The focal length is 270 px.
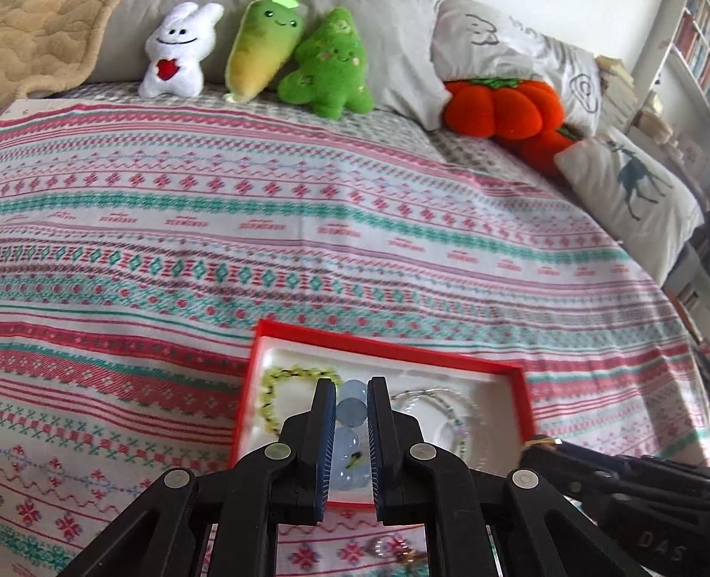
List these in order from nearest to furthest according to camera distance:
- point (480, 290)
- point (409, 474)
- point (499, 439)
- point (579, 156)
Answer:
1. point (409, 474)
2. point (499, 439)
3. point (480, 290)
4. point (579, 156)

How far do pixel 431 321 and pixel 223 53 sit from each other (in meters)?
0.549

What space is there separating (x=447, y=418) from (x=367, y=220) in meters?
0.219

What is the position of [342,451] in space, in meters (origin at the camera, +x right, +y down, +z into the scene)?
(-0.005, 0.065, 0.125)

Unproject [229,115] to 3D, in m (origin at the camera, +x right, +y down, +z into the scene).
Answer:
(-0.163, -0.234, 0.345)

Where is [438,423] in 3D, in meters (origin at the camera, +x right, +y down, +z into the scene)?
(0.055, 0.083, 0.197)

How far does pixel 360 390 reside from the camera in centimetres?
12.6

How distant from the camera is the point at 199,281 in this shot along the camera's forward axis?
9.17 inches

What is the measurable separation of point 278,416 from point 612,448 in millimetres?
376

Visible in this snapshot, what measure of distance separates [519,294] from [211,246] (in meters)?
0.344

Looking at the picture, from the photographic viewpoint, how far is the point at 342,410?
124mm

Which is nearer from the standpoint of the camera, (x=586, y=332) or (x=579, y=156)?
(x=586, y=332)

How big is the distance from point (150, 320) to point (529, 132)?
0.814m

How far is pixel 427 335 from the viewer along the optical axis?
10.92 inches

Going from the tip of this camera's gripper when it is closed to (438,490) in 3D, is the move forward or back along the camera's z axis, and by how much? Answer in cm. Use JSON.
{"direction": "back", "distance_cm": 6.7}

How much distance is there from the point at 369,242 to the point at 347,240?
0.080 feet

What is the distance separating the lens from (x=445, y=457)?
0.074m

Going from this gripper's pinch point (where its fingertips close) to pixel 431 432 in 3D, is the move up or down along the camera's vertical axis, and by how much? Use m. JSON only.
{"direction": "down", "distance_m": 0.053}

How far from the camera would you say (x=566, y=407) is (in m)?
0.274

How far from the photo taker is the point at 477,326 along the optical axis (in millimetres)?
307

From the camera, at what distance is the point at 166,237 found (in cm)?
24.4

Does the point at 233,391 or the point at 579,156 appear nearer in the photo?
the point at 233,391

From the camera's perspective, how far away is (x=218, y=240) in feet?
0.873

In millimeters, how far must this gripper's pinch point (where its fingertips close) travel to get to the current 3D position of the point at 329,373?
65

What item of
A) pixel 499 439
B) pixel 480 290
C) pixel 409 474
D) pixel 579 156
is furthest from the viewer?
pixel 579 156

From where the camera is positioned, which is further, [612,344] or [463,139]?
[463,139]

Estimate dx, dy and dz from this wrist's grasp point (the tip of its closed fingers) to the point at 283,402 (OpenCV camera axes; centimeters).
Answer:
(-4.1, 2.5, 4.2)
